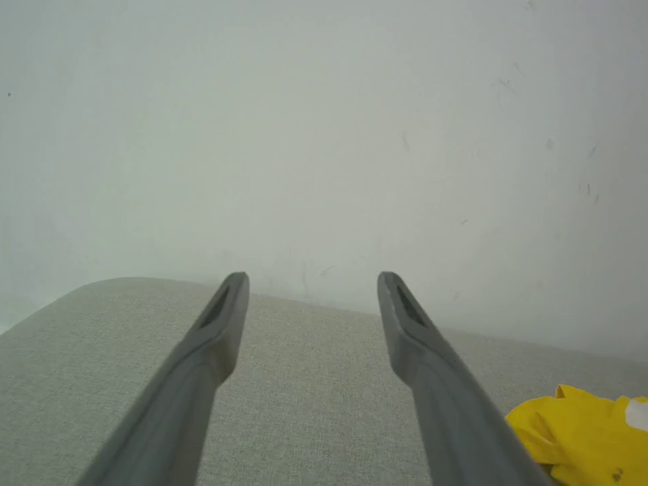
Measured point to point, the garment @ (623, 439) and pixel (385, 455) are 15.2 centimeters apart.
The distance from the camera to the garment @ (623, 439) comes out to 19.9 centimeters.
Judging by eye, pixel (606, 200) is 47.0 centimeters from the camera.
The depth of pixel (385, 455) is 24.2 centimeters.
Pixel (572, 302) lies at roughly 53.9 centimeters from the camera.
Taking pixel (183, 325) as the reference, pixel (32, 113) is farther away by 13.4 centimeters.
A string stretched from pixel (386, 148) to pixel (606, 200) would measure 33.0 centimeters.
